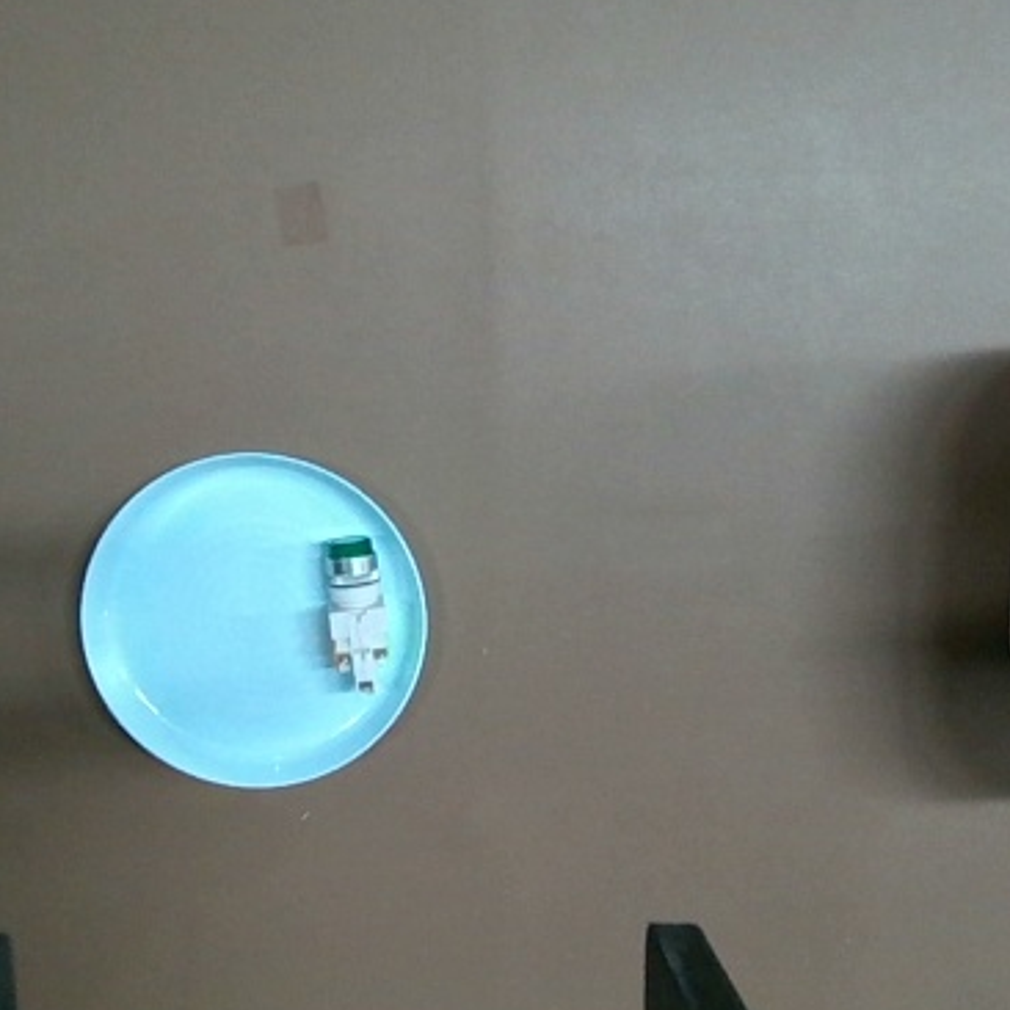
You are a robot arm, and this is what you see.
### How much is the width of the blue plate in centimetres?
18.3

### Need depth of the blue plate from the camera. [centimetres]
58.4

